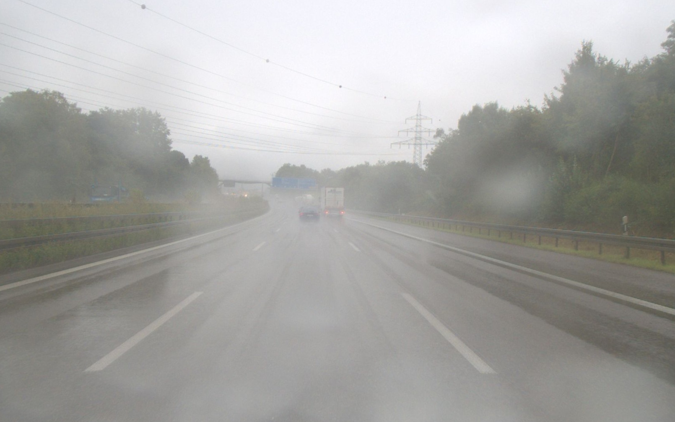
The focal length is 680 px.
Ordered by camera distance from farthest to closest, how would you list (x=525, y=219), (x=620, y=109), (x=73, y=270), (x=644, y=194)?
(x=525, y=219) > (x=620, y=109) > (x=644, y=194) > (x=73, y=270)

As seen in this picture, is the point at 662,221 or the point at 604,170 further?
the point at 604,170

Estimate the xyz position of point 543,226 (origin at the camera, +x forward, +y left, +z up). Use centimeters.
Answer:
(4010, -1216, -88)

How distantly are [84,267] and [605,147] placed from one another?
1271 inches

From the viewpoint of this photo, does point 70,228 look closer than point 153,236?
Yes

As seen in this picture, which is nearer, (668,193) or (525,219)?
(668,193)

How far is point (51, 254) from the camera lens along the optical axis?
674 inches

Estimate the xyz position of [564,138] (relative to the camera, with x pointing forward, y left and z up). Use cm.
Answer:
(4426, -1479, 450)

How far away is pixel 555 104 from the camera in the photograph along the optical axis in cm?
5339

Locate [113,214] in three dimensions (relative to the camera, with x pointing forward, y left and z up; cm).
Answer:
(2689, 890, -12)

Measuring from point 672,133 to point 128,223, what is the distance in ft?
84.3

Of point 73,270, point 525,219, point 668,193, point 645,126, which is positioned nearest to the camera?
point 73,270

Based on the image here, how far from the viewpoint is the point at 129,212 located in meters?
30.4

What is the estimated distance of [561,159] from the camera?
3976 cm

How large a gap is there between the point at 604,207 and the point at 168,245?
2115cm

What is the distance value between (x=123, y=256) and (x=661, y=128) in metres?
26.4

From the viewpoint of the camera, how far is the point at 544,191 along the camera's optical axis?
44378 millimetres

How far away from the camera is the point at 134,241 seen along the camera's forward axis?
2533 cm

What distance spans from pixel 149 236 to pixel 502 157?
125ft

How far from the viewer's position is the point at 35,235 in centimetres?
1676

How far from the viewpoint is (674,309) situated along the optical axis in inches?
417

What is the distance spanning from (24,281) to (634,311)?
16.8 metres

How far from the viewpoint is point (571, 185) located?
3916 cm
